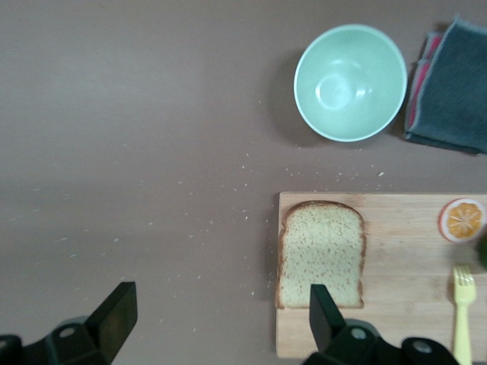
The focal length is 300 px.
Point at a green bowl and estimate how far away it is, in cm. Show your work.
Location: (351, 77)
Opposite edges: (350, 24), (350, 141)
Span in pixels = 141 - 24 = 117 px
Physical span ≈ 12.2 cm
Depth = focal length · physical span / span in pixels = 300 · 12.2 / 117 = 31.3 cm
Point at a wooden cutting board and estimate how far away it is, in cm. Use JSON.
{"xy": [409, 258], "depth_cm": 38.3}
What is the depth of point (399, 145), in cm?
37.4
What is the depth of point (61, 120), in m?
0.381
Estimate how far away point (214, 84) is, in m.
0.368
